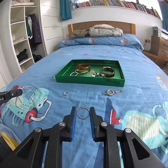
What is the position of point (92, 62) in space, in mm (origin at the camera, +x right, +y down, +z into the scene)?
(52, -136, 488)

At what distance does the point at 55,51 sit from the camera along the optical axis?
1096 millimetres

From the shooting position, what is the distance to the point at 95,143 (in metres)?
0.14

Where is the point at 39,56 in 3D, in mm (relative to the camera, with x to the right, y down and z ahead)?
(-946, -599, 1449)

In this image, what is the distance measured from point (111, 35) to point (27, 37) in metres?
1.44

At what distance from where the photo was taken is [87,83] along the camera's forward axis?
1.056 ft

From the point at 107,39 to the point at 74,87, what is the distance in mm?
1199

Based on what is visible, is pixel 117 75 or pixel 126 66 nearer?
pixel 117 75

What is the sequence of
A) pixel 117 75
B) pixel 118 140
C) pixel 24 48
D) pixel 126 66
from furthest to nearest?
pixel 24 48, pixel 126 66, pixel 117 75, pixel 118 140

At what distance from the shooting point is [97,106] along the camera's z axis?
229 mm

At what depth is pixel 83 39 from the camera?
124.9 centimetres

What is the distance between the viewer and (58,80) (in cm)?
35.5

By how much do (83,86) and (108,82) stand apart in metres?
0.10

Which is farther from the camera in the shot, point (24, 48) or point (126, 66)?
point (24, 48)

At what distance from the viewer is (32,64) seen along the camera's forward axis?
1260 millimetres

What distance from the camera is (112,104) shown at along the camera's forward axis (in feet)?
0.75

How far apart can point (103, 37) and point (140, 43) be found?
665mm
